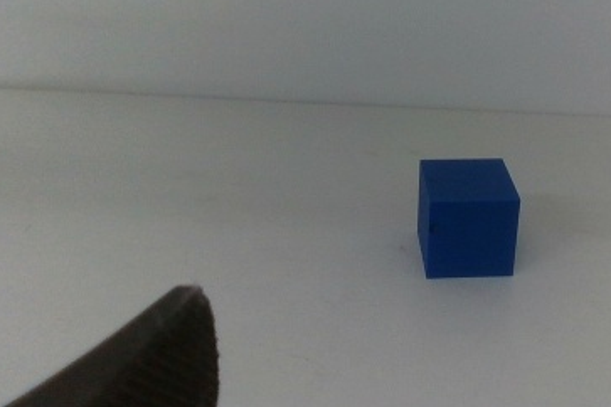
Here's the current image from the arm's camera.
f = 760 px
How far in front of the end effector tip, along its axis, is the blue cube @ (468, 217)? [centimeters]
Something like 27.3 cm.
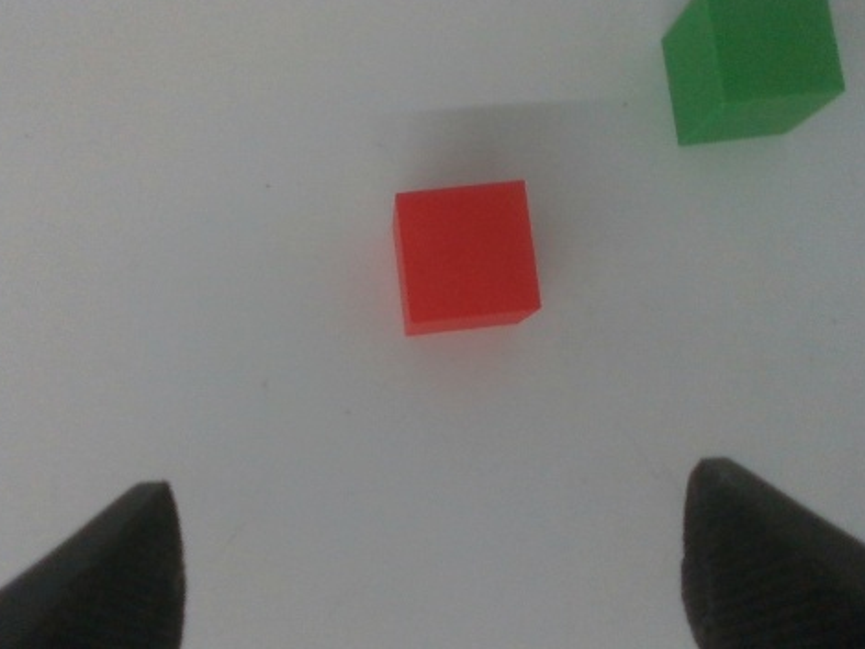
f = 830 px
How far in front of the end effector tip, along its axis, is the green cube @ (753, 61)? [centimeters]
Something like 23.4 cm.
